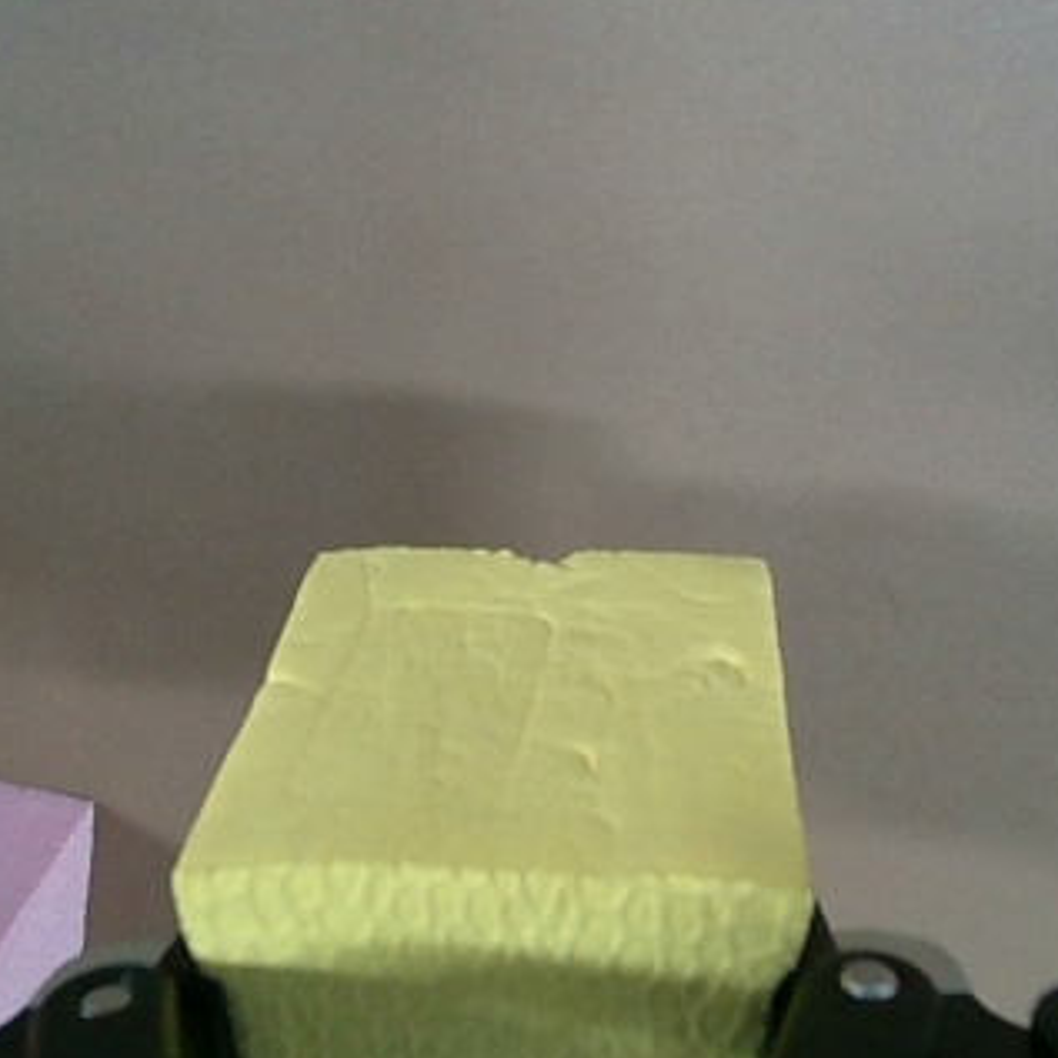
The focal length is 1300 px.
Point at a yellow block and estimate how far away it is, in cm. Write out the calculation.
Pixel: (492, 879)
Endpoints: (178, 866), (806, 866)
Apparent size = 806 - 178 = 628 px
Actual size ≈ 5.5 cm
Distance = focal length × actual size / apparent size = 1300 × 5.5 / 628 = 11.4 cm
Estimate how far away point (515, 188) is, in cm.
23.1
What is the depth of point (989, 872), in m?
0.280
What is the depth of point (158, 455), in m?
0.252
